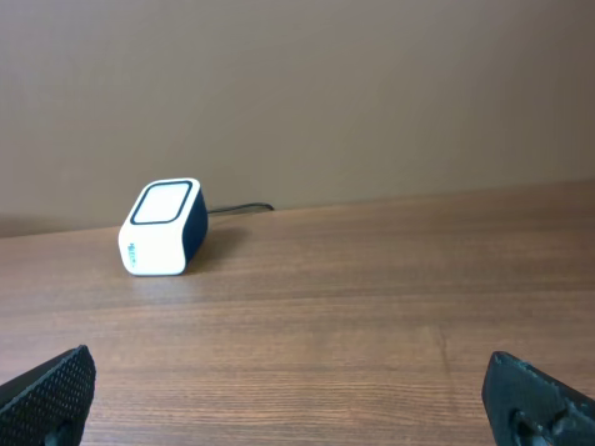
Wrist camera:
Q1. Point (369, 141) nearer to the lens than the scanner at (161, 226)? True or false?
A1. false

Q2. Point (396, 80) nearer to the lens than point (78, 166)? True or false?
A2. true

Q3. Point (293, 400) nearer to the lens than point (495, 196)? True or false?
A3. true

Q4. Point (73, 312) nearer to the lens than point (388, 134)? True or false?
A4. true

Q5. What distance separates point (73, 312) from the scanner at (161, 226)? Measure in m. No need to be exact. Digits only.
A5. 0.14

